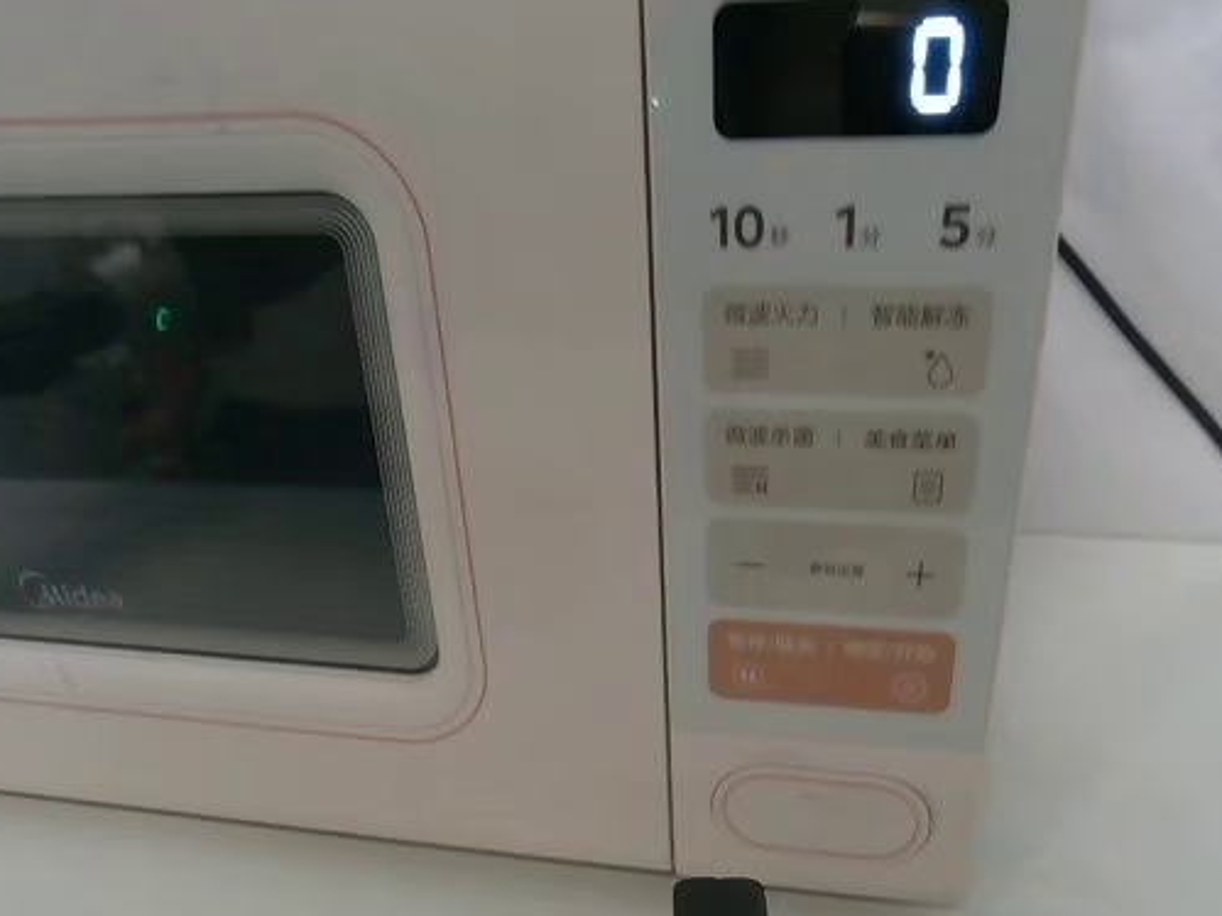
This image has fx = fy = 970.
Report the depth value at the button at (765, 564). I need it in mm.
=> 228 mm
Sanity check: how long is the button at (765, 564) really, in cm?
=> 5.9 cm
